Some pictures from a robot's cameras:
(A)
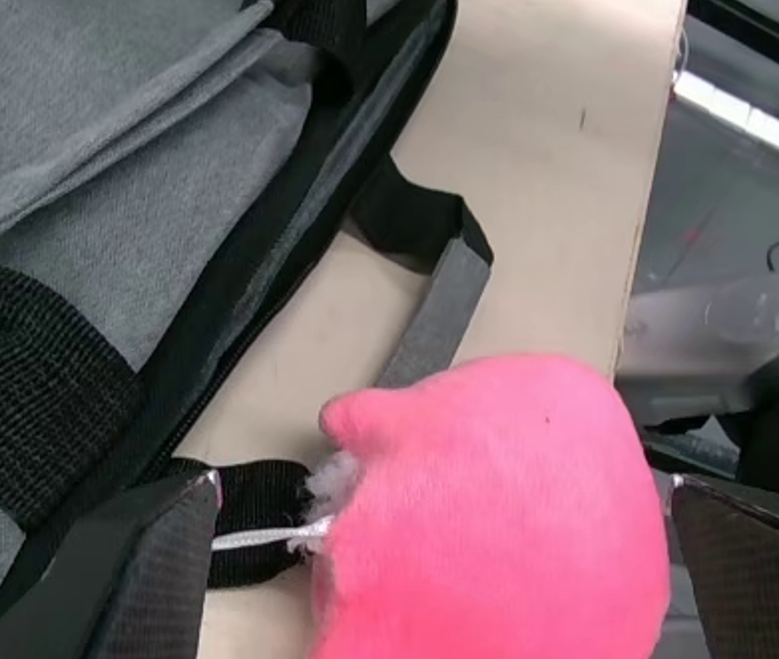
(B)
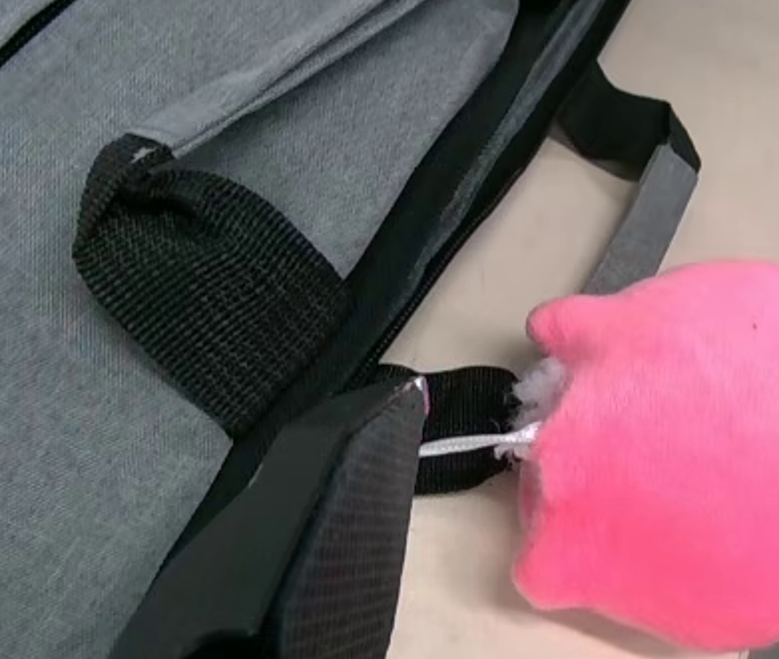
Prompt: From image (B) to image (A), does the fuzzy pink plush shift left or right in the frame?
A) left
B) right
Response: A)

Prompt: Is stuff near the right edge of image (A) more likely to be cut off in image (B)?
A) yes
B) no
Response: A)

